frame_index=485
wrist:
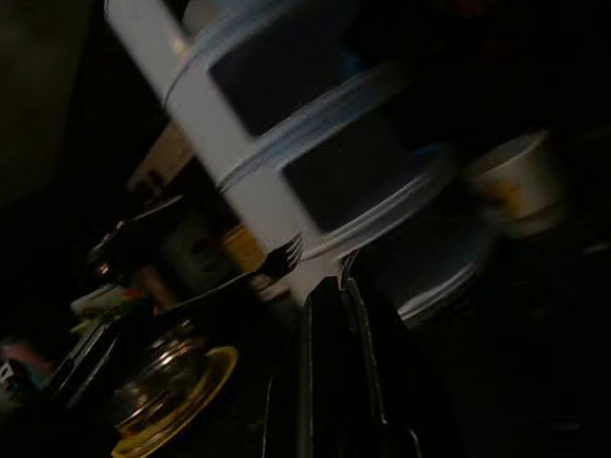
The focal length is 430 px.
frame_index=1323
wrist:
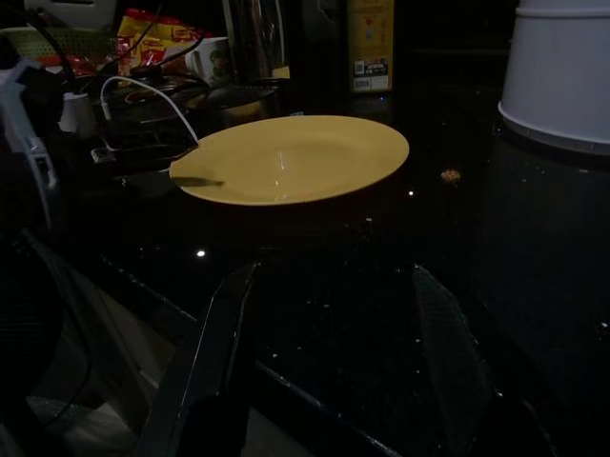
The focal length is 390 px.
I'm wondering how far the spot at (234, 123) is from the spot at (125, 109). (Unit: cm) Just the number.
18.1
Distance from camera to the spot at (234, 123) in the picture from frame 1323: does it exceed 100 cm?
no
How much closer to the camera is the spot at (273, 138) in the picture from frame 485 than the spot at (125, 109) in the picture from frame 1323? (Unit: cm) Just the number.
11.8
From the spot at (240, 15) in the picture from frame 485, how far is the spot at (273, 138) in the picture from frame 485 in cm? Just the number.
11.5
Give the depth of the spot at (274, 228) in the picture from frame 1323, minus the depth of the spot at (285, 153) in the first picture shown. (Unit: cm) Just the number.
-15.7
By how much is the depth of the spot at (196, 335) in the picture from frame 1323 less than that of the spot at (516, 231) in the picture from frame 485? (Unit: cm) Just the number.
38.5
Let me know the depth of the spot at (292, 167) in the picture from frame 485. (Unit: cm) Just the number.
42.7
